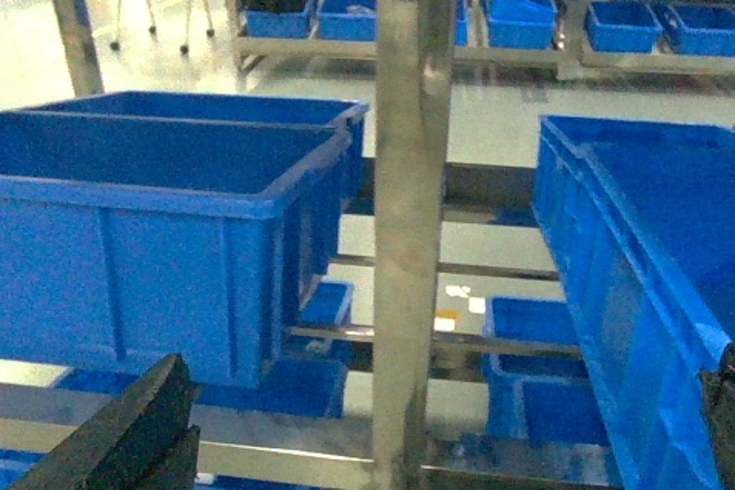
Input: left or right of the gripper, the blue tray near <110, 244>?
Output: left
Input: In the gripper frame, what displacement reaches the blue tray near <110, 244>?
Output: left: 0.231 meters, then down: 0.181 meters, then forward: 0.339 meters
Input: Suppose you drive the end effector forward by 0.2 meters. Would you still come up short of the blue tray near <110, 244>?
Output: yes
